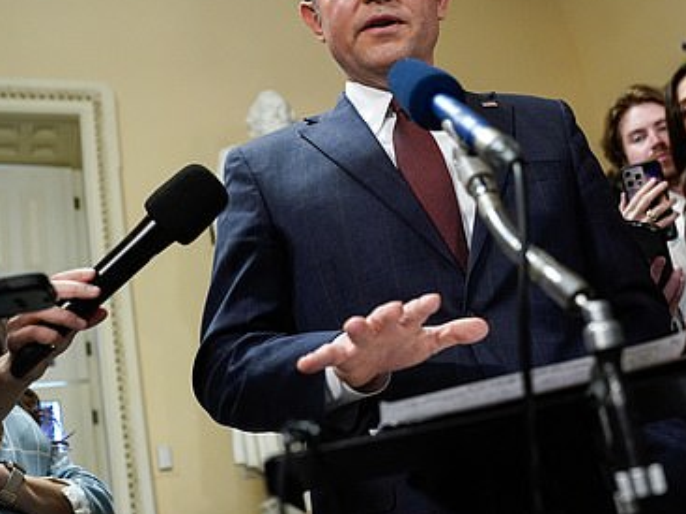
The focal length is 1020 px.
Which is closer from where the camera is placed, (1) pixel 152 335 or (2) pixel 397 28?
(2) pixel 397 28

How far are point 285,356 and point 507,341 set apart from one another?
304mm

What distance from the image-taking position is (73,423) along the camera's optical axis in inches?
181

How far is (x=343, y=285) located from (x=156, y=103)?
145 inches

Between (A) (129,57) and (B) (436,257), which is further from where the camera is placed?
(A) (129,57)

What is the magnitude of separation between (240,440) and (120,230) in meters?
1.09

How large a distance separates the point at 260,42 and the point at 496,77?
1.41 m

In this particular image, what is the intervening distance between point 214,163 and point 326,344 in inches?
151

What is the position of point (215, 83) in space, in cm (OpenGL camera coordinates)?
(-62, 86, -506)

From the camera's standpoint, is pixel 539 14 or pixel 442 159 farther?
pixel 539 14

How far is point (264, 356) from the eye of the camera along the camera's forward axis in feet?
3.99

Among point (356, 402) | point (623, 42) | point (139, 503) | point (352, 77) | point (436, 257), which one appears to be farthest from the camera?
point (623, 42)

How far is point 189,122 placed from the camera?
494 centimetres

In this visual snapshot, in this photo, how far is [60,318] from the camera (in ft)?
4.16

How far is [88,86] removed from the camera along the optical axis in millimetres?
4739

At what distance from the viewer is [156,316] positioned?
4549 mm

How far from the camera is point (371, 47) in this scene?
1566 mm

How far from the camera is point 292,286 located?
1468mm

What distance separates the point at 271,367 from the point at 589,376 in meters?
0.44

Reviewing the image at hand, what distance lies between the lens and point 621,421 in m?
0.79

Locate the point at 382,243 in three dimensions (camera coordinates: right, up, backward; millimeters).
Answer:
(54, 18, -1399)

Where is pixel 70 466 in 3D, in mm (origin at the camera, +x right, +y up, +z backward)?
(-549, -422, -2130)

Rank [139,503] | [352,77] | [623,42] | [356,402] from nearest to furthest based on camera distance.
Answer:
1. [356,402]
2. [352,77]
3. [139,503]
4. [623,42]
